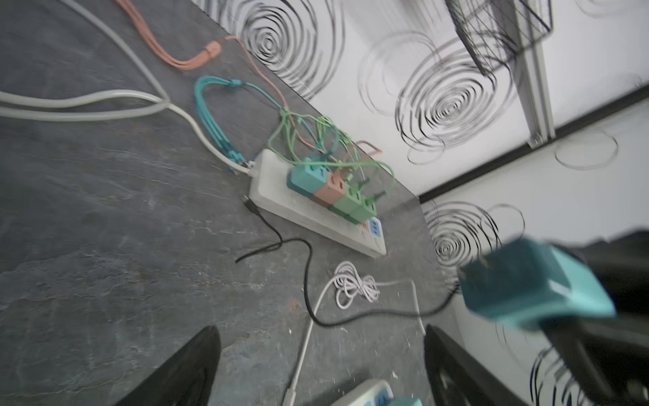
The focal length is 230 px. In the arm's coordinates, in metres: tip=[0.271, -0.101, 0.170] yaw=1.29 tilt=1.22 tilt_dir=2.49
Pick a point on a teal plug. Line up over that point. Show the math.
Teal plug: at (307, 176)
Where the gripper would land: (179, 357)
Offset right in the image: about 0.078 m
Offset up in the image: about 0.194 m
Image right, in the arm's axes = (cos(yaw), sin(yaw)) = (cos(1.29), sin(1.29)) = (0.277, 0.961)
Image up, in the arm's axes = (-sin(yaw), cos(yaw)) = (-0.961, 0.277)
Move = offset right * image right + offset up * image up = 0.078 * (0.277, 0.961) + 0.194 * (-0.961, 0.277) = (-0.165, 0.129) m
Goal = tip + move = (0.271, -0.101) + (-0.165, 0.129) = (0.106, 0.028) m
Length of the move = sqrt((-0.165)^2 + 0.129^2) = 0.209 m
Lined up before moving (within 0.02 m)? 0.209 >= 0.02, so no
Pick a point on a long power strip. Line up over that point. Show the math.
Long power strip: at (271, 195)
Where the gripper would land: (179, 357)
Offset right in the image: about 0.049 m
Offset up in the image: about 0.170 m
Image right, in the arm's axes = (cos(yaw), sin(yaw)) = (cos(1.29), sin(1.29)) = (0.277, 0.961)
Image up, in the arm's axes = (-sin(yaw), cos(yaw)) = (-0.961, 0.277)
Move = offset right * image right + offset up * image up = 0.049 * (0.277, 0.961) + 0.170 * (-0.961, 0.277) = (-0.150, 0.094) m
Goal = tip + move = (0.271, -0.101) + (-0.150, 0.094) = (0.121, -0.007) m
Length of the move = sqrt((-0.150)^2 + 0.094^2) = 0.177 m
Lined up before moving (within 0.02 m)? 0.177 >= 0.02, so no
